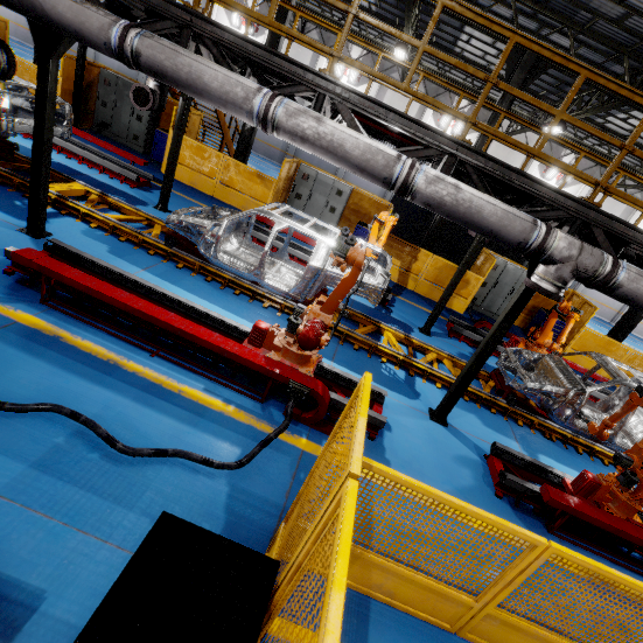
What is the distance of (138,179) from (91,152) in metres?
1.86

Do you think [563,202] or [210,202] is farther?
[210,202]

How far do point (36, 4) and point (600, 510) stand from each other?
33.5ft

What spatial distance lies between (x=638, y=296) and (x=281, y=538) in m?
5.36

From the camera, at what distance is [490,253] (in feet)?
43.9

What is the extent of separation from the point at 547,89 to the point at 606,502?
18.4 metres

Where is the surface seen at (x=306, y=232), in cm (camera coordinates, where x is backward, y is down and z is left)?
(-722, -171, 28)

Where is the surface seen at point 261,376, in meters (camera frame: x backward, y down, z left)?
(-5.70, 0.83, 0.89)

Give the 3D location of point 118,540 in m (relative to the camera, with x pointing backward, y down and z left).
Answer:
(-3.27, 1.86, 1.72)

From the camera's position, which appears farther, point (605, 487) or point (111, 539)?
point (605, 487)

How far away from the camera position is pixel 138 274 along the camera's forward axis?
7.08m

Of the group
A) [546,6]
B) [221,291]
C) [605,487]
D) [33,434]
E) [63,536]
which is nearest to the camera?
[63,536]

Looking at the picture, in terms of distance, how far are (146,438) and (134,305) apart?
188 cm

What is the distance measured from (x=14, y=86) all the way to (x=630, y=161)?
1104 inches

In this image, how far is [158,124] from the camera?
15058 mm

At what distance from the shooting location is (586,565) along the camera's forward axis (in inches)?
117

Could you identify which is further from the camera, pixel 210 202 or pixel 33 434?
pixel 210 202

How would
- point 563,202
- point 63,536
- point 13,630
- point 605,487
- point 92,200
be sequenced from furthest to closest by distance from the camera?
point 92,200, point 605,487, point 563,202, point 63,536, point 13,630

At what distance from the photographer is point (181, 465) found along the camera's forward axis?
4091 millimetres

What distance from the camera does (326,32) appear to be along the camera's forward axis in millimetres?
24702

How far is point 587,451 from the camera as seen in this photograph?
788 cm

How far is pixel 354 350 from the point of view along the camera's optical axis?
7.82 meters

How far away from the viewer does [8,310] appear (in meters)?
5.07
